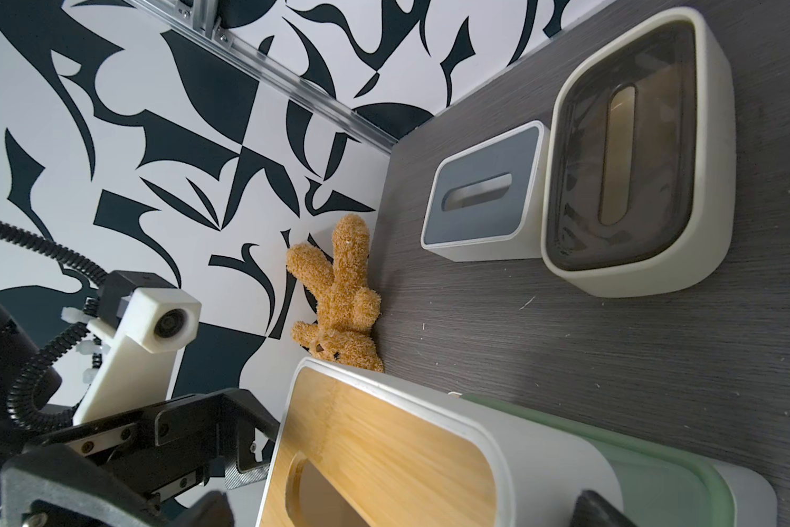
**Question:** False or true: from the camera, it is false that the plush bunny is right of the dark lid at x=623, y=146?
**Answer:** True

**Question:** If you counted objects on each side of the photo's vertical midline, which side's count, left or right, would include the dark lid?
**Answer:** Right

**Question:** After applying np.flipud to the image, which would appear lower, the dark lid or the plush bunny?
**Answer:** The dark lid

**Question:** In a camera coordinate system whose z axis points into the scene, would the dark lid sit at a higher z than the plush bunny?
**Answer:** No

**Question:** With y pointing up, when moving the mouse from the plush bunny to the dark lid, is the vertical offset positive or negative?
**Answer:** Positive

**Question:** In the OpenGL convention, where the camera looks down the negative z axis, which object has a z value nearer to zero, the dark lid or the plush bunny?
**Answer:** The dark lid

